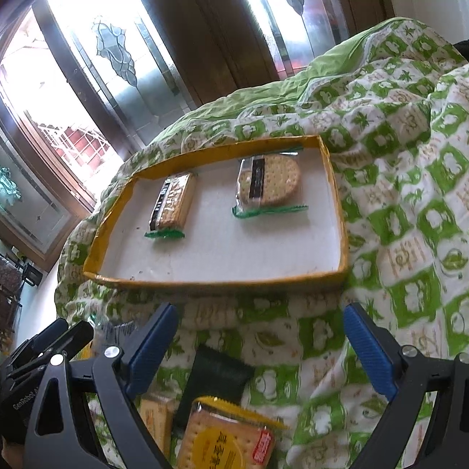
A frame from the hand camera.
In the real world, how wide is the round biscuit pack at (268, 180)?
[a] 0.115m
[b] 0.046m
[c] 0.073m
c
Which of the rectangular cracker pack at (174, 200) and the dark green packet is at the front, depth-wise?
[a] the rectangular cracker pack
[b] the dark green packet
b
